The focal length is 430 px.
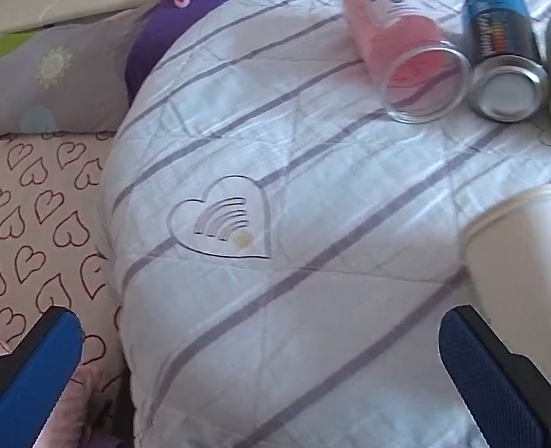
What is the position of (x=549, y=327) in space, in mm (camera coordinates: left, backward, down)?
(-121, -159, 48)

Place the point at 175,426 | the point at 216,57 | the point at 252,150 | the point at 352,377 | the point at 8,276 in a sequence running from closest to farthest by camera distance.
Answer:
1. the point at 352,377
2. the point at 175,426
3. the point at 252,150
4. the point at 216,57
5. the point at 8,276

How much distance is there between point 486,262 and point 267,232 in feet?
0.415

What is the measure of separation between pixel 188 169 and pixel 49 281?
62.7 centimetres

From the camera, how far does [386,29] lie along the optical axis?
27.3 centimetres

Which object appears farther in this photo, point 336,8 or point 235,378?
point 336,8

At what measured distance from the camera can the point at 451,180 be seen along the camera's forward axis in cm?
26.2

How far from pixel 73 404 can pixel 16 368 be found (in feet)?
1.759

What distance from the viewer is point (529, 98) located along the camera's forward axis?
0.845ft

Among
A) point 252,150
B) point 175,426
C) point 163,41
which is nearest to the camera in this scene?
point 175,426

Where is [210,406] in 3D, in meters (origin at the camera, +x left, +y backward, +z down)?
(0.035, -0.220, 0.100)

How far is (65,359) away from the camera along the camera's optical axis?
9.6 cm

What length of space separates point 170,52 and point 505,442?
411 mm

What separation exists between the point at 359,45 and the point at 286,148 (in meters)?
0.104

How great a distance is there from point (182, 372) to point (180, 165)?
0.465 feet

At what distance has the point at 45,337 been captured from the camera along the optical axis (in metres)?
0.089

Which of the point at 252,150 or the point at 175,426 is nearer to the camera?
the point at 175,426

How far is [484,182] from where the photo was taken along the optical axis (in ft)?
0.846

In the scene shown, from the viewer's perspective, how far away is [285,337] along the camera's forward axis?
0.221 meters

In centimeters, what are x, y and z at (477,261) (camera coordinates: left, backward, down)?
(-9.6, -19.0, 1.9)

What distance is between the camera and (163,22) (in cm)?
68.2

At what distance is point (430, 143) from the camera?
0.281 metres
